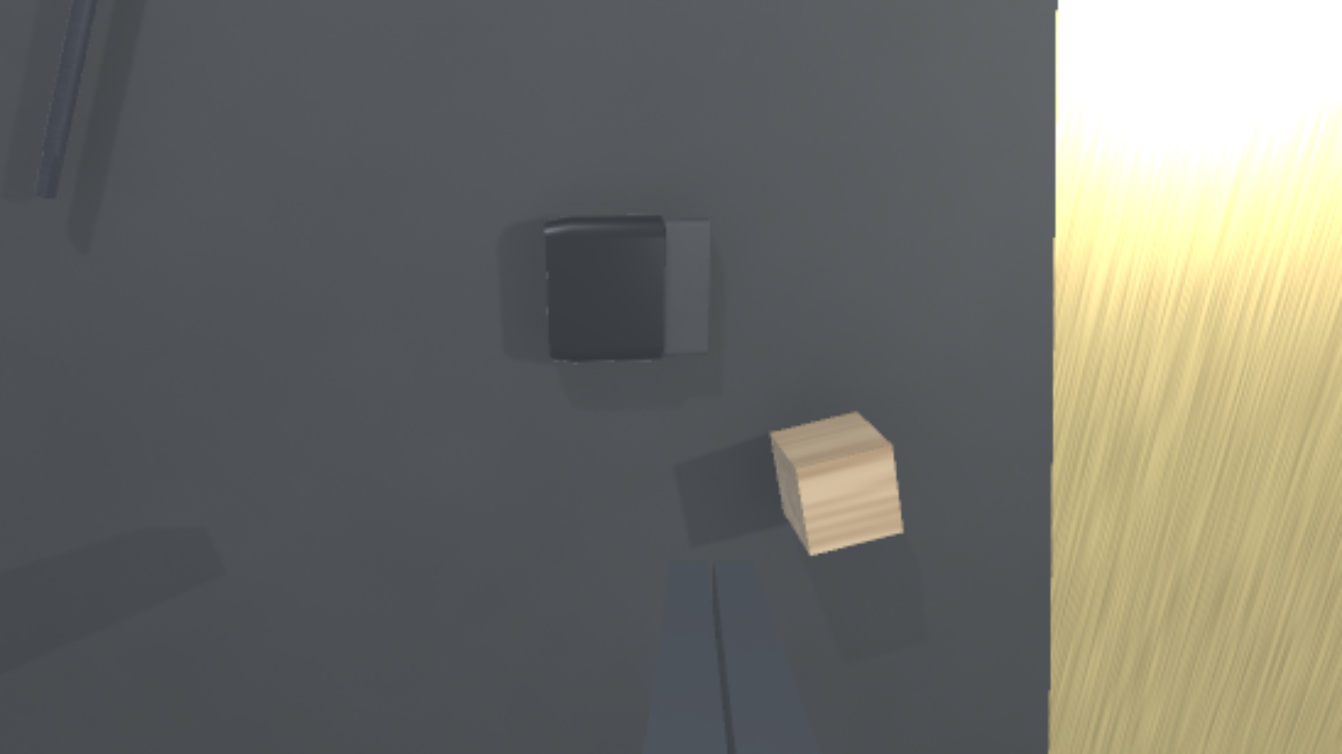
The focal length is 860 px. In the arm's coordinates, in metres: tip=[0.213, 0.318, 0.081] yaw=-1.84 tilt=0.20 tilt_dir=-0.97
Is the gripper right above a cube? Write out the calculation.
Cube: pixel (838, 483)
Going straight down, the gripper lands at: (646, 411)
Error right in the picture ≈ 0.047 m
Error up in the picture ≈ -0.013 m
Picture right, in the arm's axes = (cos(yaw), sin(yaw)) = (cos(-1.84), sin(-1.84)) = (-0.266, -0.964)
Picture up, in the arm's axes = (-sin(yaw), cos(yaw)) = (0.964, -0.266)
Move = error right × picture right + error up × picture up = 0.047 × (-0.266, -0.964) + (-0.013) × (0.964, -0.266) = (-0.025, -0.042) m
Target = tip + move = (0.213, 0.318) + (-0.025, -0.042) = (0.188, 0.276) m
Distance to move = √((-0.025)² + (-0.042)²) = 0.049 m
Lined up (within 0.02 m)? 0.049 ≥ 0.02, so no
